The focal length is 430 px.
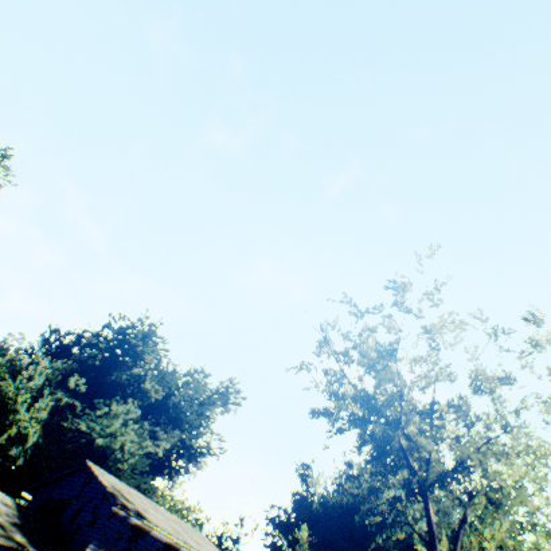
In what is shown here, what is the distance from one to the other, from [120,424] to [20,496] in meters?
12.9

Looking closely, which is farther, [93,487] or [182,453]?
[182,453]

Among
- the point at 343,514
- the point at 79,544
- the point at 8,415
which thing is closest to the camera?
the point at 79,544

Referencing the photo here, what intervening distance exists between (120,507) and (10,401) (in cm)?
2076

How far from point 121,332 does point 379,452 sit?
3633 centimetres

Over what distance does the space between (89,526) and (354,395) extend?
637 inches

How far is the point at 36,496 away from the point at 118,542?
9.67m

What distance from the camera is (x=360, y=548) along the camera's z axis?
211 ft

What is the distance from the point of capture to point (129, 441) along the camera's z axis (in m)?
40.1

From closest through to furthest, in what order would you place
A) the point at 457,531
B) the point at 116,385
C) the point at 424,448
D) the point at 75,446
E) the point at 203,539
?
1. the point at 424,448
2. the point at 457,531
3. the point at 203,539
4. the point at 75,446
5. the point at 116,385

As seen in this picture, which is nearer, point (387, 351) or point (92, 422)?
point (387, 351)

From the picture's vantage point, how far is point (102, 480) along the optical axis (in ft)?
86.6

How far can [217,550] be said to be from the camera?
3067cm

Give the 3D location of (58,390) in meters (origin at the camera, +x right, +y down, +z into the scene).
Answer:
(-19.55, 10.87, 42.71)

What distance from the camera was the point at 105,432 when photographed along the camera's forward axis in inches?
1504

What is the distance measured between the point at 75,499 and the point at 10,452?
14.2m

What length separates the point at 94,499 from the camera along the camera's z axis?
86.6ft

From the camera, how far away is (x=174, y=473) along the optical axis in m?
47.5

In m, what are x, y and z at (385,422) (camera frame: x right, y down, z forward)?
(6.49, 8.61, 23.94)

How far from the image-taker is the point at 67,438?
43.1 metres

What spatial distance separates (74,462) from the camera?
4332 centimetres

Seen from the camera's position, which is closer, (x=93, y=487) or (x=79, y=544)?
(x=79, y=544)

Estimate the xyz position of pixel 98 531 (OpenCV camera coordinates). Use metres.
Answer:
(-9.10, 13.70, 23.88)
